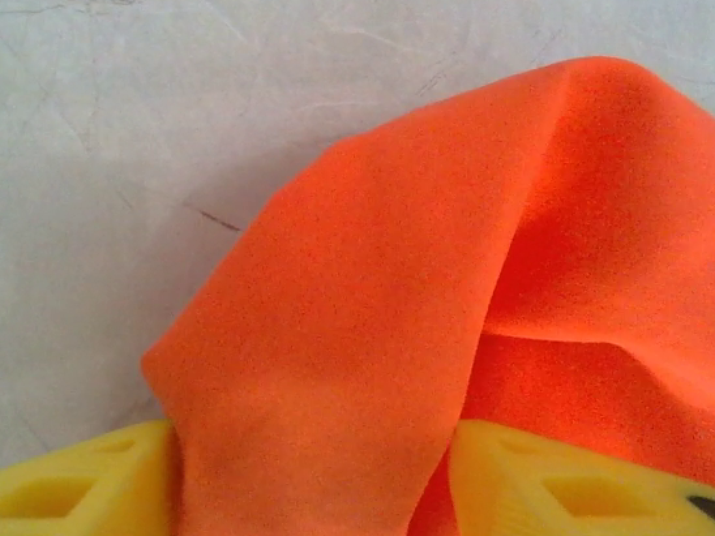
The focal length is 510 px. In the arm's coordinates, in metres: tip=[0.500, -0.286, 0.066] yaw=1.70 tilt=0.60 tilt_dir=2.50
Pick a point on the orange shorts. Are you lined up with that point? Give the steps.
Orange shorts: pixel (347, 331)
Going straight down, the gripper lands at: (317, 447)
Offset right in the picture ≈ -0.001 m
Offset up in the picture ≈ 0.023 m
Picture right, in the arm's axes = (cos(yaw), sin(yaw)) = (cos(1.70), sin(1.70)) = (-0.129, 0.992)
Picture up, in the arm's axes = (-sin(yaw), cos(yaw)) = (-0.992, -0.129)
Move = offset right * picture right + offset up * picture up = -0.001 * (-0.129, 0.992) + 0.023 * (-0.992, -0.129) = (-0.023, -0.004) m
Target = tip + move = (0.500, -0.286) + (-0.023, -0.004) = (0.477, -0.290) m
Length of the move = sqrt((-0.023)^2 + (-0.004)^2) = 0.023 m
Lined up (within 0.02 m)? 0.023 >= 0.02, so no
